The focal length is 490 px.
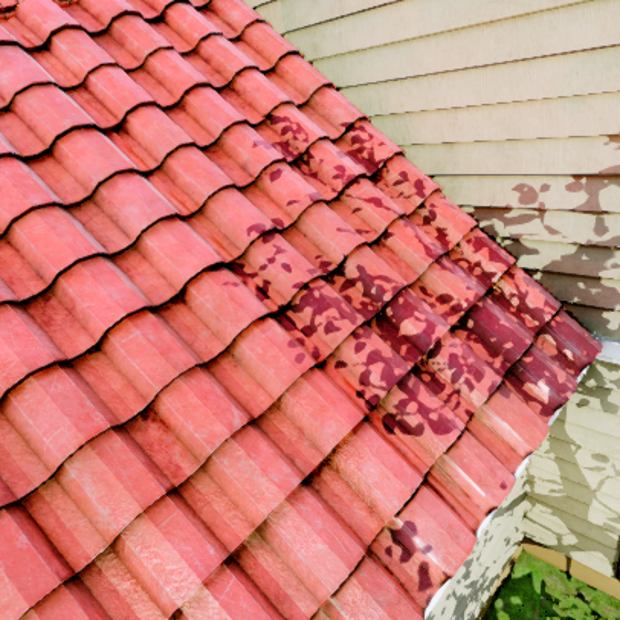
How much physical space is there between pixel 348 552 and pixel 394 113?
336 centimetres

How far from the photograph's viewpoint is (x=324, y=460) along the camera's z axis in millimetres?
2687

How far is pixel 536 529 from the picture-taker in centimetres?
555

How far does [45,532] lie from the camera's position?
2030 mm

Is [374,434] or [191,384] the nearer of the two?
[191,384]

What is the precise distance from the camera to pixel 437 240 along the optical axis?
3897 mm

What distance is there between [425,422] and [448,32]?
8.81 ft

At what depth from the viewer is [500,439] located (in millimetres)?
3174

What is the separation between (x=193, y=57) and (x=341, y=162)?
1468mm

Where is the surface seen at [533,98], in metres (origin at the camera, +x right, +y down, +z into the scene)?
(1.46, -1.38, 3.45)

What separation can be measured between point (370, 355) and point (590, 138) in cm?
201

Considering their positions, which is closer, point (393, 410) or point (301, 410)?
point (301, 410)

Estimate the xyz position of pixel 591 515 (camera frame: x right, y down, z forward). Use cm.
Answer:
(278, 206, 491)

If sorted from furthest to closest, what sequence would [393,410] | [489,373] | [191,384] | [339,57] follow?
[339,57] > [489,373] > [393,410] > [191,384]

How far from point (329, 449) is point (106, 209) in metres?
1.95

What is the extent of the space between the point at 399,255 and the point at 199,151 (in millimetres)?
1591

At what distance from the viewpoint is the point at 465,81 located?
12.1 feet

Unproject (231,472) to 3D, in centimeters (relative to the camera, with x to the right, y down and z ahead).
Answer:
(-40, 83, 239)

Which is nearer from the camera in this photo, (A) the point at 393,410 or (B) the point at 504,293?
(A) the point at 393,410

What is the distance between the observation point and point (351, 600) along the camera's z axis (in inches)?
90.3

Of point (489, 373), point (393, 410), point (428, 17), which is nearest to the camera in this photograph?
point (393, 410)

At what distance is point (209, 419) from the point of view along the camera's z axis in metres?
2.46

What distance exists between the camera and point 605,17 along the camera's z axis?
3025 millimetres
